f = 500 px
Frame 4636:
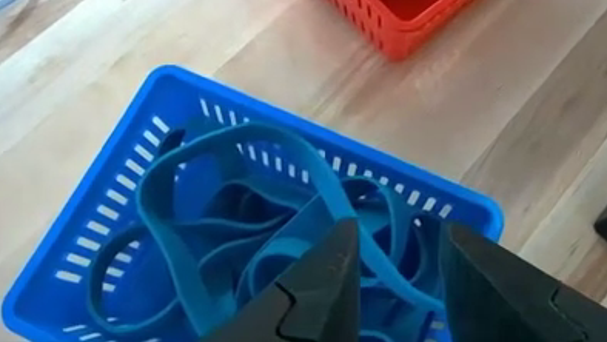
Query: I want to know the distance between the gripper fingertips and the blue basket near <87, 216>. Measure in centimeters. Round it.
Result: 14 centimetres
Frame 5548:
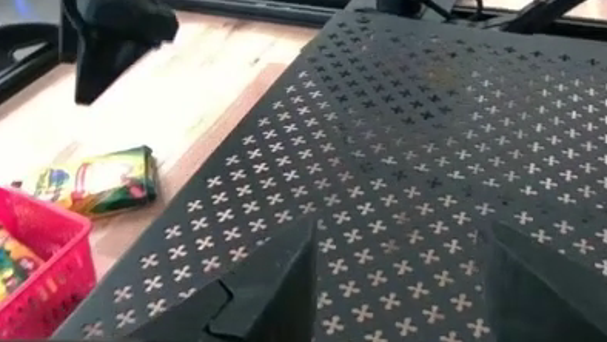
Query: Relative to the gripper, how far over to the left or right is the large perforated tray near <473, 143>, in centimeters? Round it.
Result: Right 5 centimetres
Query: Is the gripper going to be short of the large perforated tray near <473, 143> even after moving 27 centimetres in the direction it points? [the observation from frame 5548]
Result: No
